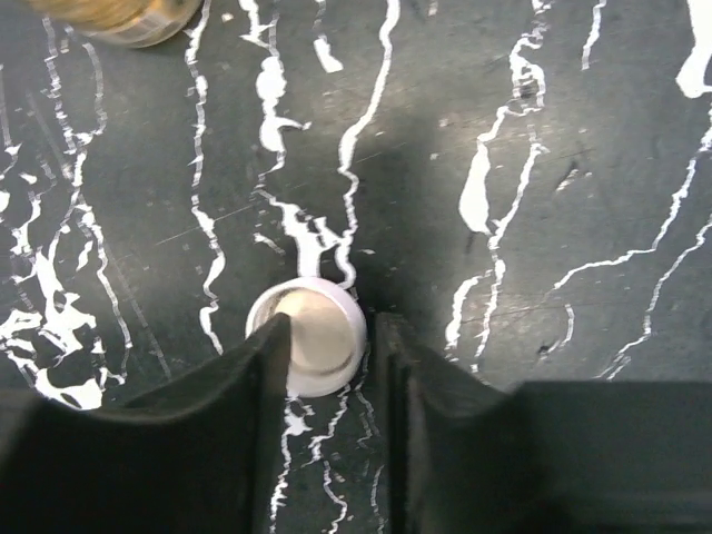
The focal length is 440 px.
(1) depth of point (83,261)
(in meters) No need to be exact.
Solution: Estimated at 0.16 meters.
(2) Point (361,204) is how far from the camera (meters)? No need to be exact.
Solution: Roughly 0.15 meters.
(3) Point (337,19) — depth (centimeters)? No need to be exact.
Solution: Close to 13 centimeters.
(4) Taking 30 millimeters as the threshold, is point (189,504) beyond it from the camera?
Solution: Yes
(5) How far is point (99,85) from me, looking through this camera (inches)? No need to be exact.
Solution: Its depth is about 6 inches.
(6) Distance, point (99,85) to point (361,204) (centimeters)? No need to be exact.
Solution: The distance is about 10 centimeters.
